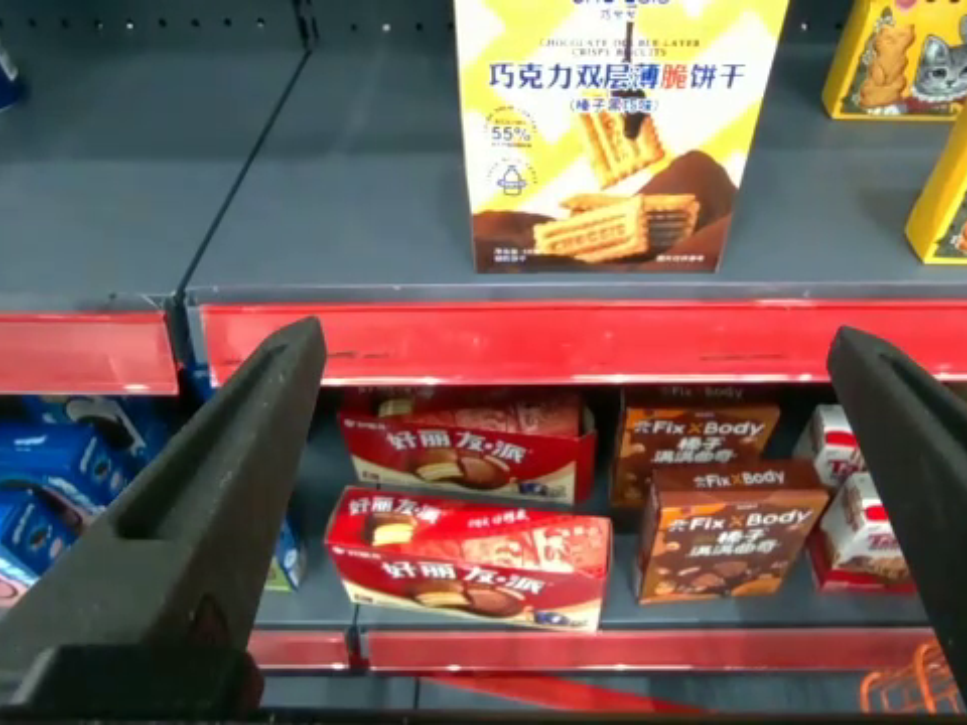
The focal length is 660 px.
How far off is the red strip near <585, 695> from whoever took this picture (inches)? About 23.9in.
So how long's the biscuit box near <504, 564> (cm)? About 22.3cm.
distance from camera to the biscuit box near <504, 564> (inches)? About 19.9in.
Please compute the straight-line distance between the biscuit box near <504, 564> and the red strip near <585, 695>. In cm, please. About 19.7cm.
